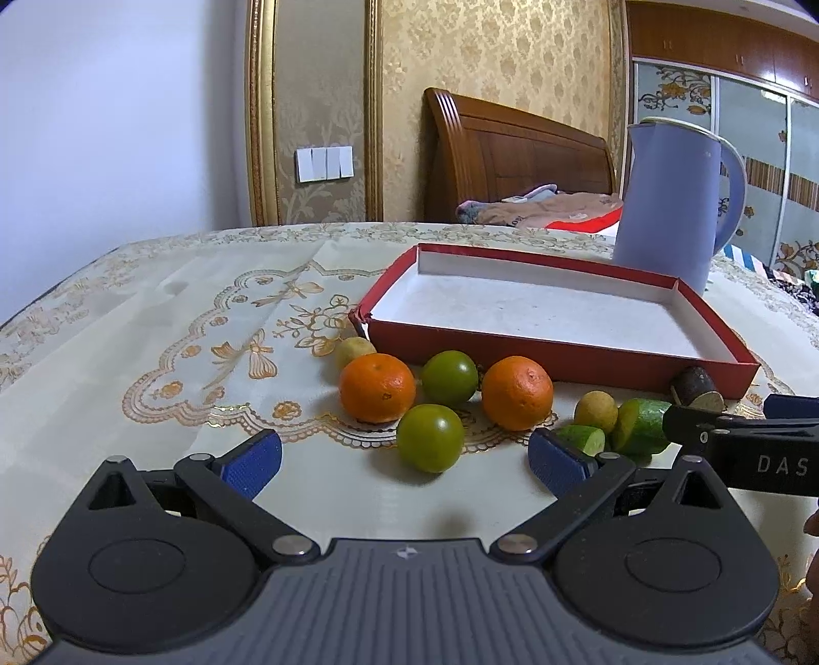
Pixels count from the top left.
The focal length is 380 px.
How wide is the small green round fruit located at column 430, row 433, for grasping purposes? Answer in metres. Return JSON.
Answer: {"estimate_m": 0.033}
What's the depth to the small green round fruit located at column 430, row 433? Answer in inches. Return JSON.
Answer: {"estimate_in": 7.0}
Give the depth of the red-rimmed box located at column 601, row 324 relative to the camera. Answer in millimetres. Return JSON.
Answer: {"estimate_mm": 328}
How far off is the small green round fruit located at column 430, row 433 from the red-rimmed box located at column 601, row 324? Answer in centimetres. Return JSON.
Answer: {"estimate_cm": 23.5}
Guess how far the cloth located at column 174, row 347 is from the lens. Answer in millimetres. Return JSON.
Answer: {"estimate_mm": 284}
